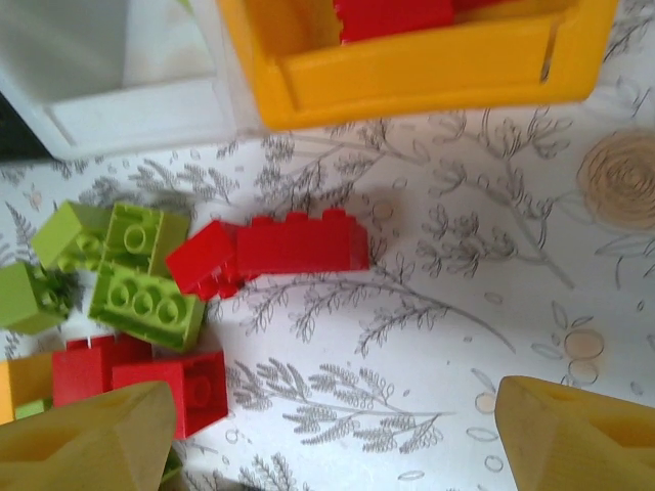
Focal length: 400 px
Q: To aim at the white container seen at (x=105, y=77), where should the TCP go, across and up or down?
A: left 5.0in / up 2.5in
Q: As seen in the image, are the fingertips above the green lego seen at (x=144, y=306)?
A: nope
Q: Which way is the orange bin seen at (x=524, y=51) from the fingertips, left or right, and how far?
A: right 2.4in
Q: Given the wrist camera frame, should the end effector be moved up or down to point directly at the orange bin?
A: up
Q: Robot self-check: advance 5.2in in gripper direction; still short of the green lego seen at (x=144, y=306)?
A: nope
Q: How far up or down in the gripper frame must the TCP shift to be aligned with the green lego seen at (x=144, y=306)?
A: down 1.7in
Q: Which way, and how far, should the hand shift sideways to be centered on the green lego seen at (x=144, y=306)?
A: left 3.8in
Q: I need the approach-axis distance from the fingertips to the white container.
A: 6.8in
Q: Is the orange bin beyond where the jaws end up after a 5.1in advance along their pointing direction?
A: nope
